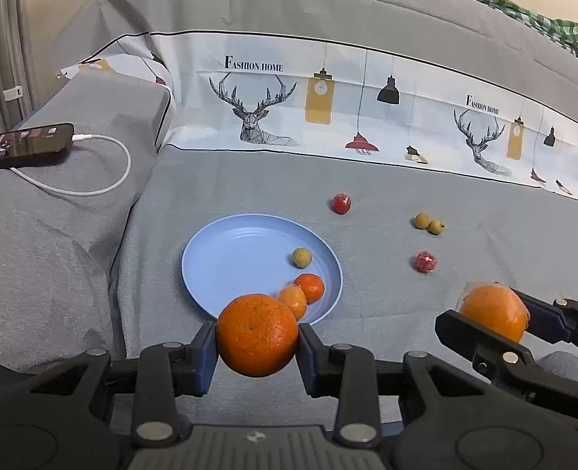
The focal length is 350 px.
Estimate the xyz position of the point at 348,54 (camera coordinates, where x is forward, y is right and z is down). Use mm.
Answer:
(702, 141, -407)

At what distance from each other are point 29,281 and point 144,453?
0.244 m

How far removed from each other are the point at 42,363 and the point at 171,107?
54.0 cm

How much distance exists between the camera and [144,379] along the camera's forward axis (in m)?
0.076

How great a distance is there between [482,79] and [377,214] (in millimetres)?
558

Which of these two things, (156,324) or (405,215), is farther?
(405,215)

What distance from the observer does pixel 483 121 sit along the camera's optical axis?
0.816 meters

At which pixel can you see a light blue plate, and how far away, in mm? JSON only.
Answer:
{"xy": [231, 262], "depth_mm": 440}

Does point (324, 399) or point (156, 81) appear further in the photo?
point (156, 81)

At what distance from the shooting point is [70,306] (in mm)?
243

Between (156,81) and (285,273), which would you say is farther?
(156,81)

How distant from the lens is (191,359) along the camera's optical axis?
97mm

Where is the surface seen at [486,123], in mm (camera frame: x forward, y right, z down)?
(817, 551, -310)

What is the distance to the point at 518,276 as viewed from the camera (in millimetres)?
520

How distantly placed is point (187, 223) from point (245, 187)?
136 millimetres

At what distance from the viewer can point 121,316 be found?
1.032 feet

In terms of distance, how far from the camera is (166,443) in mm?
54

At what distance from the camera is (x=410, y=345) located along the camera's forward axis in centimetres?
39.2

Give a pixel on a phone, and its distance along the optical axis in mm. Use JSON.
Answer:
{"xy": [10, 149], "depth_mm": 272}

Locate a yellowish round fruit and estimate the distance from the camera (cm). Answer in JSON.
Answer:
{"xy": [302, 257], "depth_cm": 45.1}
